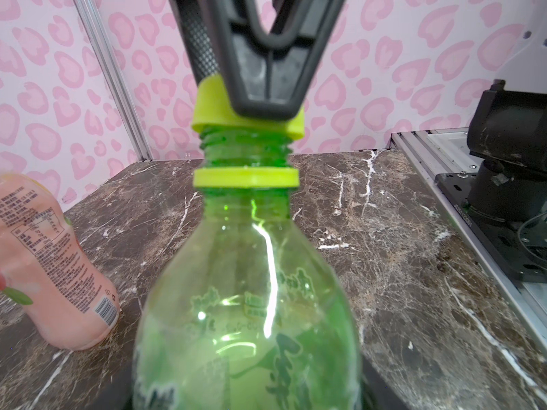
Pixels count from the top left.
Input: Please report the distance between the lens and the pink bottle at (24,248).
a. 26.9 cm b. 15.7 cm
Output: b
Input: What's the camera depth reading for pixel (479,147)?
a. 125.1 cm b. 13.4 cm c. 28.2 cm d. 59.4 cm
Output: c
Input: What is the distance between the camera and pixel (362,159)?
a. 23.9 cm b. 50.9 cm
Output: b
